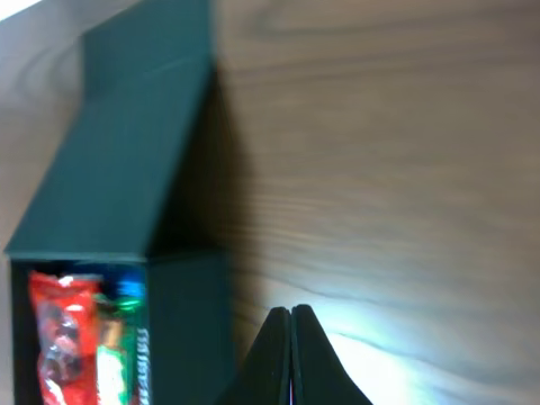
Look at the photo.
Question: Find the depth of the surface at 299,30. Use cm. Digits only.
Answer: 26.1

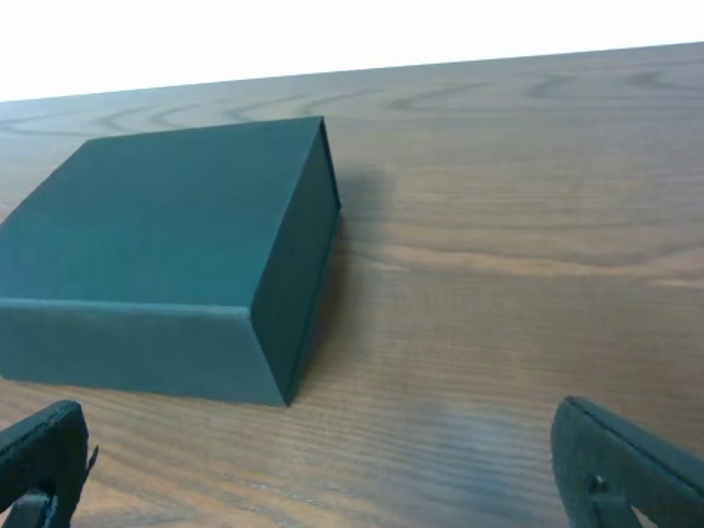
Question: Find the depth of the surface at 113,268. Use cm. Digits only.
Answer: 24.4

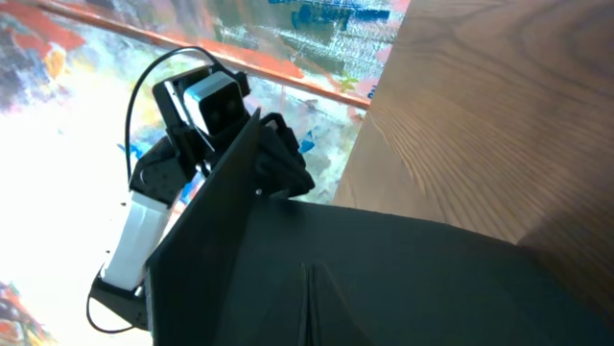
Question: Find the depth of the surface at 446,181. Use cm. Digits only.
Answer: 44.8

